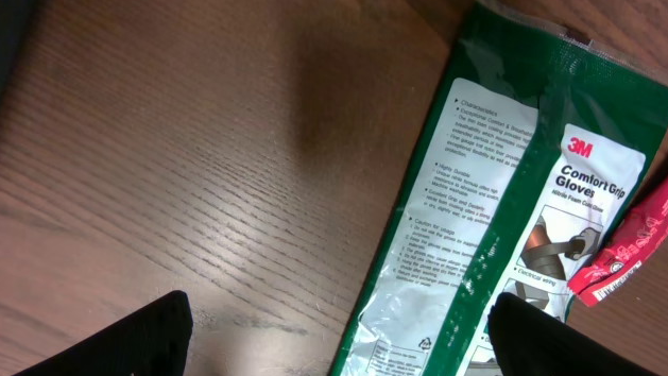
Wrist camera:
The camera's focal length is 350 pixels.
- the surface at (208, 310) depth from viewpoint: 0.212 m
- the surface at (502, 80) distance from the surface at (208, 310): 0.216 m
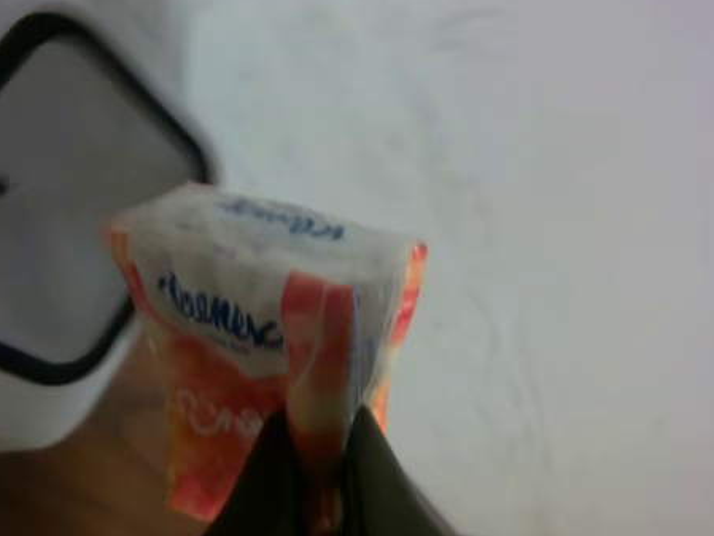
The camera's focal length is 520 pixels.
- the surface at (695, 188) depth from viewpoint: 0.194 m
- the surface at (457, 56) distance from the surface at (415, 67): 0.014 m
